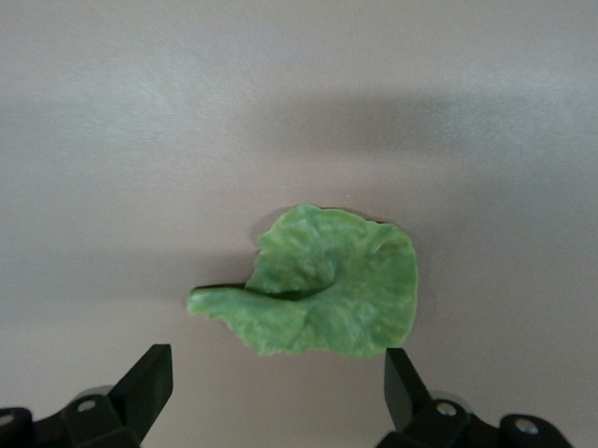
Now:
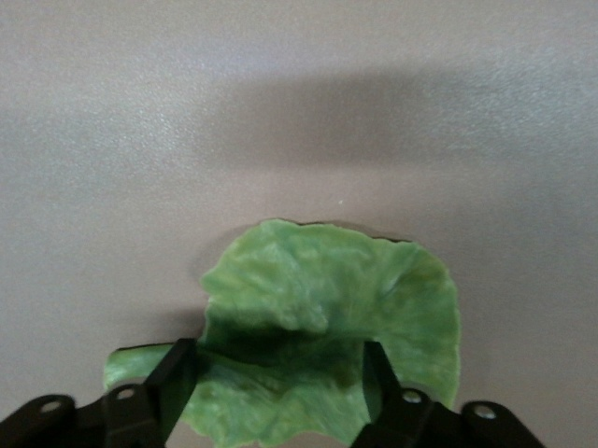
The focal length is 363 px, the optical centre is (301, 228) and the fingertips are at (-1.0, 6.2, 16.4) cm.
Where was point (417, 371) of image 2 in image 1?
[389, 307]
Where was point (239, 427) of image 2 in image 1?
[274, 340]
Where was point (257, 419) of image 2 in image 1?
[286, 335]
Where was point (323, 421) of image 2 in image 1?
[328, 340]
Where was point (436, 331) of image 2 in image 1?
[403, 281]
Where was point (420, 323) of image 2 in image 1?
[392, 275]
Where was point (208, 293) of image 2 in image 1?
[260, 248]
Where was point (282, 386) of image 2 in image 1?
[302, 314]
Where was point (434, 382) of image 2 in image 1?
[400, 313]
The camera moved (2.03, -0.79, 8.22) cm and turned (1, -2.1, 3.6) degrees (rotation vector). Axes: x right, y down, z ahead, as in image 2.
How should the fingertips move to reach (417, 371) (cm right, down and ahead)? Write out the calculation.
Same point in image 1: (389, 307)
Lens distortion: small
With the camera's turn undone = (389, 307) rotated by (-1, 2.1, -3.6) degrees = (409, 308)
Disparity in y = 308 - 371 = -63 px
Pixels from centre = 308 - 228 = 80 px
Depth = (focal length * move down - pixels from centre * move ahead) / disparity = (363 * (-0.79) - 80 * 8.22) / (-63) = (-286.77 - 657.6) / (-63) = -944.37 / (-63) = 15.0 cm
Right of the camera = (x - centre x) * depth / focal length = (417 - 301) * 15.0 / 363 = 4.8 cm
Down from the camera = (y - centre y) * depth / focal length = (371 - 228) * 15.0 / 363 = 5.9 cm
From the fingertips = (right, down, depth) - fingertips = (4.8, 5.9, 15.0) - (-1.0, 6.2, 16.4) = (5.8, -0.3, -1.4) cm
Would the fingertips close on that exact spot? no
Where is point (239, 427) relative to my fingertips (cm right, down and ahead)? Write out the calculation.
Same point in image 1: (274, 340)
Lens distortion: small
With the camera's turn undone = (274, 340) rotated by (-1, 2.1, -3.6) degrees = (295, 348)
Disparity in y = 348 - 427 = -79 px
Pixels from centre = 348 - 228 = 120 px
Depth = (focal length * move down - pixels from centre * move ahead) / disparity = (363 * (-0.79) - 120 * 8.22) / (-79) = (-286.77 - 986.4) / (-79) = -1273.17 / (-79) = 16.1 cm
Right of the camera: about -2.8 cm
Down from the camera: about 9.0 cm
From the fingertips = (right, down, depth) - fingertips = (-2.8, 9.0, 16.1) - (-1.0, 6.2, 16.4) = (-1.8, 2.8, -0.3) cm
Would the fingertips close on that exact spot? no
